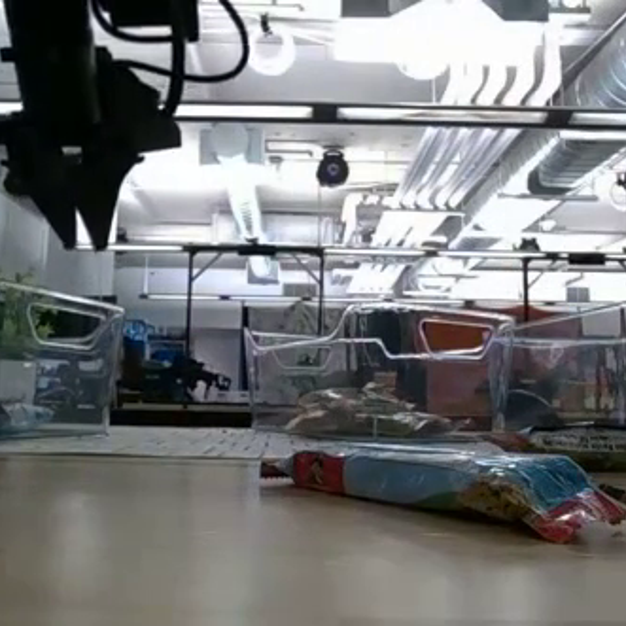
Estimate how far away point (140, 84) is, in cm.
48.3
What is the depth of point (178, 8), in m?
0.426
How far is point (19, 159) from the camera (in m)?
0.461
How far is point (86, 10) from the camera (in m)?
0.429
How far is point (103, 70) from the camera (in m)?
0.454
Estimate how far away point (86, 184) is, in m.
0.443
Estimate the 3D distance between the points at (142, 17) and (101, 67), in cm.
5.0
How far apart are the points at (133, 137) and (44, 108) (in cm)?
8.0
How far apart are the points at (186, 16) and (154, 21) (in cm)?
2.4
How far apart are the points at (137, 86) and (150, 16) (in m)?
0.062
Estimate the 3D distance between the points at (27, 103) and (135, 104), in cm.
8.1
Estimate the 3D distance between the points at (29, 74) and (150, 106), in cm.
9.8
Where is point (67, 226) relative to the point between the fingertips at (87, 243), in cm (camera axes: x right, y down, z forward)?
-1.7, -1.4, 0.0
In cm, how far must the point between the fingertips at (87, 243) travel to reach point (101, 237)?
2.3
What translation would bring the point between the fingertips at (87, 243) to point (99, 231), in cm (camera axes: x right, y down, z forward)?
1.6, -0.5, -2.1
